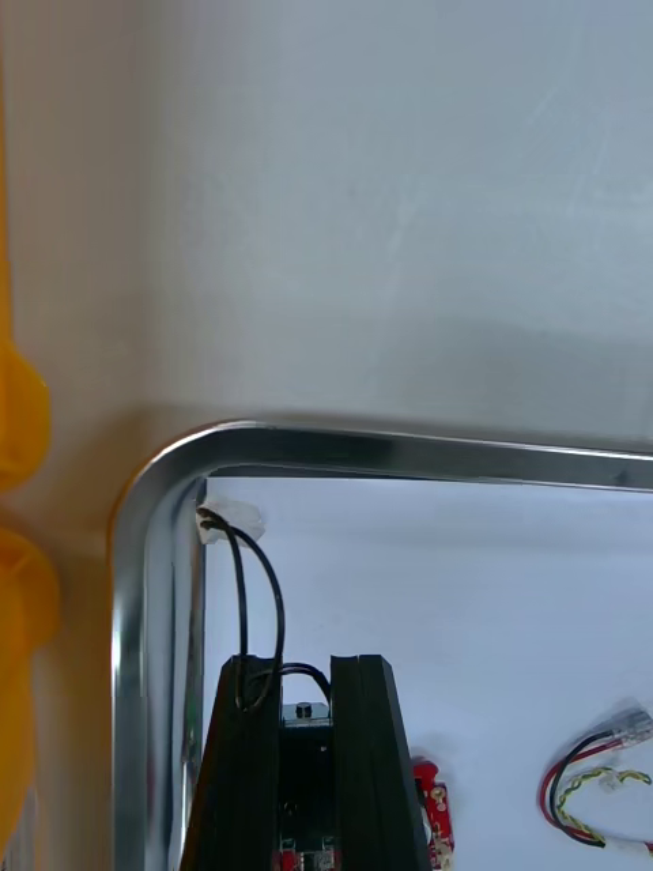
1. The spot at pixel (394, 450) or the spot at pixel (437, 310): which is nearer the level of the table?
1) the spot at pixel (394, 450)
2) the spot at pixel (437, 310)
2
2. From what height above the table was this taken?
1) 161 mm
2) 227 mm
1
